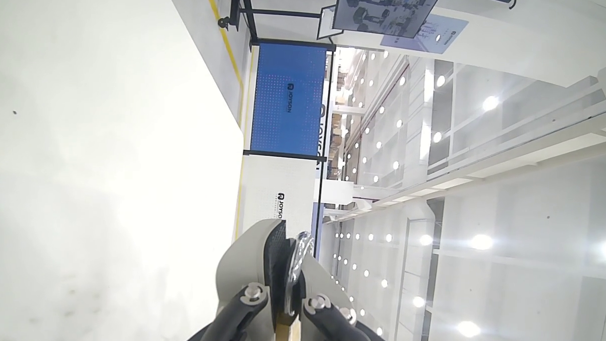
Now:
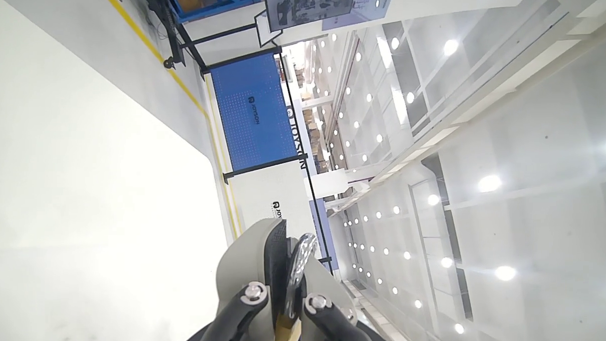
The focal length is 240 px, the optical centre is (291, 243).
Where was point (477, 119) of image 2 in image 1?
[491, 179]
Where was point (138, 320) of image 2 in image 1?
[142, 284]
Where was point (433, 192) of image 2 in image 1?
[428, 233]
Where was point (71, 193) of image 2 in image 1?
[120, 134]
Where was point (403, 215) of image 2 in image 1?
[393, 244]
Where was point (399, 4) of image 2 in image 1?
[460, 46]
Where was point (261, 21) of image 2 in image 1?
[327, 15]
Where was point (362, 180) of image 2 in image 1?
[366, 199]
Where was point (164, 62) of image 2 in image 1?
[219, 20]
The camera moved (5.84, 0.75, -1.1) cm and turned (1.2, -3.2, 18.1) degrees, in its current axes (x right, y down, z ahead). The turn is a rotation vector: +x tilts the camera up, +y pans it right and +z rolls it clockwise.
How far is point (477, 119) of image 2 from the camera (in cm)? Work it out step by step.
Same point in image 1: (491, 179)
Lens distortion: too large to triangulate
Depth ≈ 543.4 cm
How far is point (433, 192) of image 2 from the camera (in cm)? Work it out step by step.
Same point in image 1: (428, 233)
Lens distortion: small
Corrected for the turn = (428, 233) rotated by (-1.2, 3.2, -18.1) degrees = (436, 192)
Parallax in x = 436 - 433 = 3 px, too small to triangulate
Depth ≈ 683.9 cm
